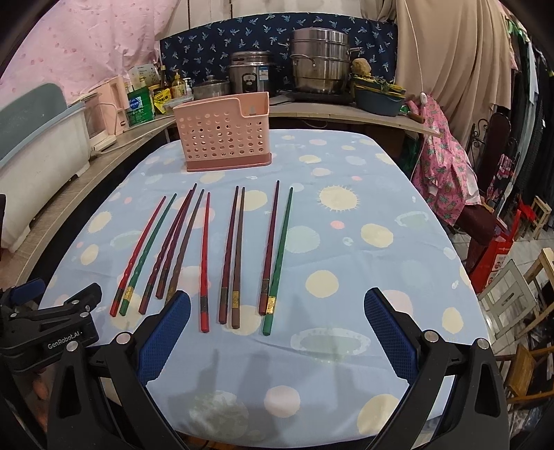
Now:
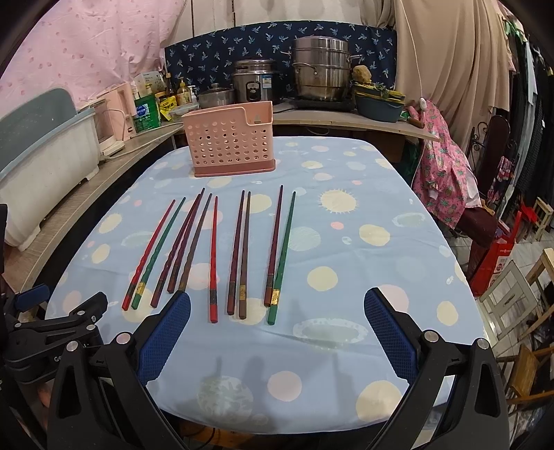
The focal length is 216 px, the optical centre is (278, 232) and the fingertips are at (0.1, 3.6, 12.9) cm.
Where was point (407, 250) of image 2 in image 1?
[410, 252]
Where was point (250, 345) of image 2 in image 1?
[244, 358]
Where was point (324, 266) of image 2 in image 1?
[324, 269]
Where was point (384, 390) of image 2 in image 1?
[387, 404]
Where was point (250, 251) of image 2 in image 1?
[244, 253]
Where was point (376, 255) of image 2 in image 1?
[379, 258]
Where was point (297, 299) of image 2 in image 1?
[294, 307]
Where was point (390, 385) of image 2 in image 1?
[392, 398]
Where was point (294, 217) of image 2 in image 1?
[292, 216]
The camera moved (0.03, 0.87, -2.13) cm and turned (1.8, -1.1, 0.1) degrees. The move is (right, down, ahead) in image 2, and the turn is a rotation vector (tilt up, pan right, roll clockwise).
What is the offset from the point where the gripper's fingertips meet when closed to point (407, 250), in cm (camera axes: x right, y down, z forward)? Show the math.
Match in image 1: (410, 252)
Lens distortion: too large to triangulate
Estimated depth ≈ 26.1 cm
Right of the camera ≈ 17.9 cm
Down from the camera ≈ 2.4 cm
Offset = (right, down, depth) - fingertips = (17.9, 2.4, 26.1) - (0.1, 3.6, 12.9) = (17.8, -1.2, 13.2) cm
If I closed now, would that point be between the fingertips? no
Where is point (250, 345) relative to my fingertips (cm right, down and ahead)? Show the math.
Match in image 1: (244, 358)
Lens distortion: too large to triangulate
Estimated depth ≈ 18.6 cm
Right of the camera ≈ -2.7 cm
Down from the camera ≈ 10.9 cm
Offset = (right, down, depth) - fingertips = (-2.7, 10.9, 18.6) - (0.1, 3.6, 12.9) = (-2.8, 7.3, 5.7) cm
If I closed now, would that point be between the fingertips? no
